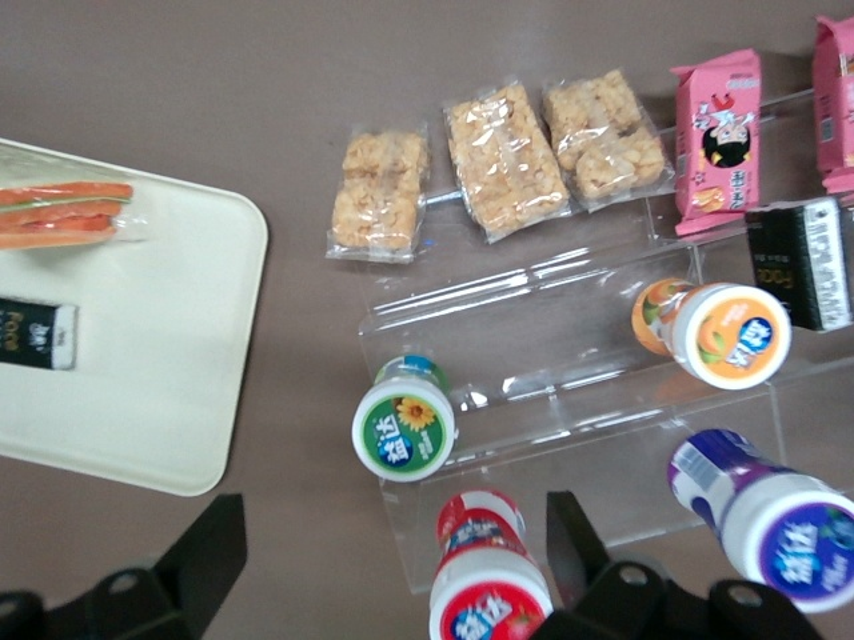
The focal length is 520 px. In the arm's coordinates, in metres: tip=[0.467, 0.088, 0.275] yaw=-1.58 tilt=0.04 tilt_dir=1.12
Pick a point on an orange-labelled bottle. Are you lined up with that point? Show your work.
Orange-labelled bottle: pixel (714, 332)
Where the gripper would land: (422, 397)
Offset right in the picture ~ 0.151 m
Offset up in the picture ~ 0.031 m
Picture right, in the arm's axes = (cos(yaw), sin(yaw)) = (cos(-1.58), sin(-1.58)) = (-0.009, -1.000)
Picture up, in the arm's axes = (-sin(yaw), cos(yaw)) = (1.000, -0.009)
Move = offset right * picture right + offset up * picture up = 0.151 * (-0.009, -1.000) + 0.031 * (1.000, -0.009) = (0.030, -0.151) m
Goal = tip + move = (0.467, 0.088) + (0.030, -0.151) = (0.497, -0.063) m
Length of the move = sqrt(0.030**2 + (-0.151)**2) = 0.154 m
Lined up (within 0.02 m)? 0.154 >= 0.02, so no
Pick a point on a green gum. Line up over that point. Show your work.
Green gum: pixel (402, 424)
Where the gripper would land: (422, 397)
Offset right in the picture ~ -0.011 m
Offset up in the picture ~ -0.015 m
Picture right, in the arm's axes = (cos(yaw), sin(yaw)) = (cos(-1.58), sin(-1.58)) = (-0.009, -1.000)
Picture up, in the arm's axes = (-sin(yaw), cos(yaw)) = (1.000, -0.009)
Move = offset right * picture right + offset up * picture up = -0.011 * (-0.009, -1.000) + (-0.015) * (1.000, -0.009) = (-0.015, 0.011) m
Goal = tip + move = (0.467, 0.088) + (-0.015, 0.011) = (0.452, 0.099) m
Length of the move = sqrt((-0.015)**2 + 0.011**2) = 0.019 m
Lined up before moving (within 0.02 m)? 0.019 < 0.02, so yes
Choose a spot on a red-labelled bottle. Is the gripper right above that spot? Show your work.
Red-labelled bottle: pixel (489, 587)
Where the gripper would land: (422, 397)
Offset right in the picture ~ 0.030 m
Offset up in the picture ~ -0.067 m
Picture right, in the arm's axes = (cos(yaw), sin(yaw)) = (cos(-1.58), sin(-1.58)) = (-0.009, -1.000)
Picture up, in the arm's axes = (-sin(yaw), cos(yaw)) = (1.000, -0.009)
Move = offset right * picture right + offset up * picture up = 0.030 * (-0.009, -1.000) + (-0.067) * (1.000, -0.009) = (-0.067, -0.029) m
Goal = tip + move = (0.467, 0.088) + (-0.067, -0.029) = (0.400, 0.059) m
Length of the move = sqrt((-0.067)**2 + (-0.029)**2) = 0.073 m
Lined up (within 0.02 m)? 0.073 >= 0.02, so no
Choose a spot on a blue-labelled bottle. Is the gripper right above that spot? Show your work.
Blue-labelled bottle: pixel (769, 512)
Where the gripper would land: (422, 397)
Offset right in the picture ~ 0.146 m
Offset up in the picture ~ -0.036 m
Picture right, in the arm's axes = (cos(yaw), sin(yaw)) = (cos(-1.58), sin(-1.58)) = (-0.009, -1.000)
Picture up, in the arm's axes = (-sin(yaw), cos(yaw)) = (1.000, -0.009)
Move = offset right * picture right + offset up * picture up = 0.146 * (-0.009, -1.000) + (-0.036) * (1.000, -0.009) = (-0.037, -0.146) m
Goal = tip + move = (0.467, 0.088) + (-0.037, -0.146) = (0.430, -0.058) m
Length of the move = sqrt((-0.037)**2 + (-0.146)**2) = 0.151 m
Lined up (within 0.02 m)? 0.151 >= 0.02, so no
